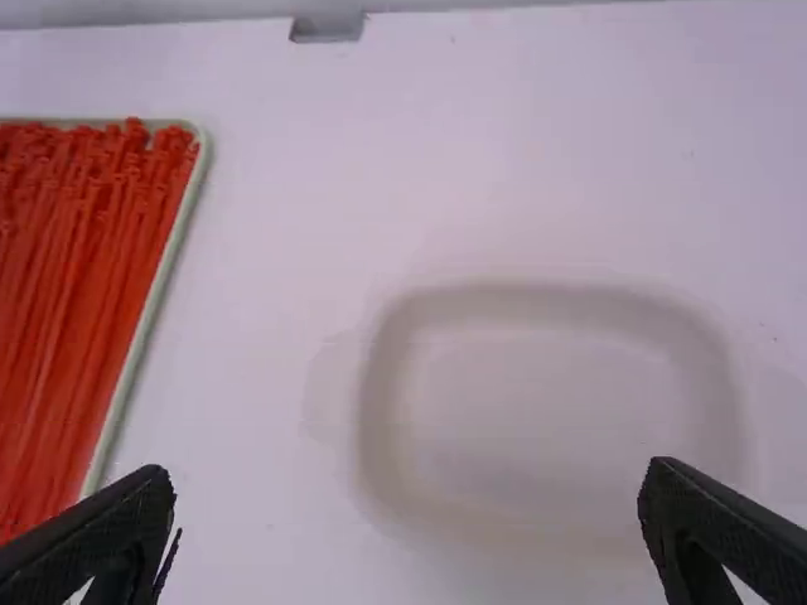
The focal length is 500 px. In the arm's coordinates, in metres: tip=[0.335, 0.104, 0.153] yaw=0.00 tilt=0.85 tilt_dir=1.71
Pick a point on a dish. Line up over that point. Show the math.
Dish: pixel (542, 403)
Where the gripper would land: (466, 501)
Gap right in the image ≈ 0.045 m
Gap up in the image ≈ 0.051 m
Image right, in the arm's axes = (cos(yaw), sin(yaw)) = (cos(0.00), sin(0.00)) = (1.000, 0.000)
Image up, in the arm's axes = (-sin(yaw), cos(yaw)) = (0.000, 1.000)
Move = gap right × image right + gap up × image up = 0.045 × (1.000, 0.000) + 0.051 × (0.000, 1.000) = (0.045, 0.051) m
New position = tip + move = (0.335, 0.104) + (0.045, 0.051) = (0.380, 0.155) m
Distance to move = √(0.045² + 0.051²) = 0.068 m
Lined up before the move (within 0.02 m)? 0.068 ≥ 0.02, so no
